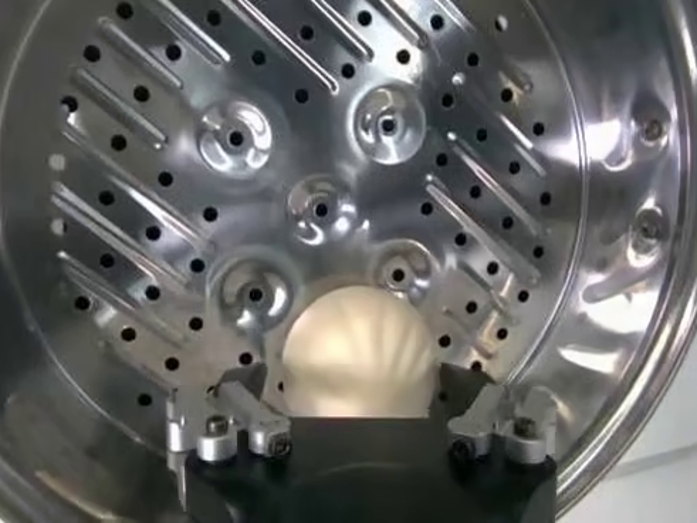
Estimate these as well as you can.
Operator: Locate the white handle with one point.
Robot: not found
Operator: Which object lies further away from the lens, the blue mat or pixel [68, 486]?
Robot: not in the image
Operator: What distance is pixel [161, 353] from the camera at? No need to be exact. Spell it out.
Robot: twenty-one centimetres
